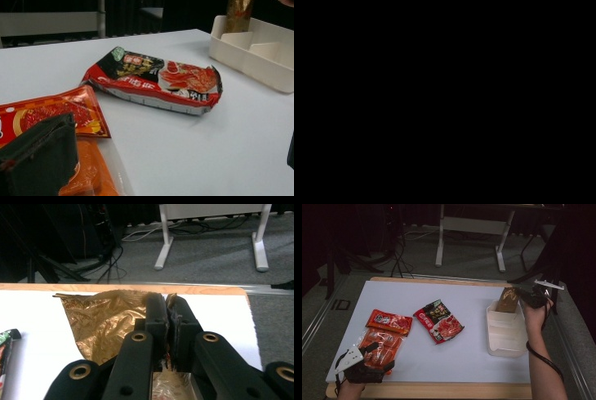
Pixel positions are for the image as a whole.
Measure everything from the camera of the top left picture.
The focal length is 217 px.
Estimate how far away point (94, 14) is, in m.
1.758
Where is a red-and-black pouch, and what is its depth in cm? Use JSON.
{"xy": [160, 80], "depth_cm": 33.9}
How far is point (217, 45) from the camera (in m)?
0.490
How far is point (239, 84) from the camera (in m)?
0.424
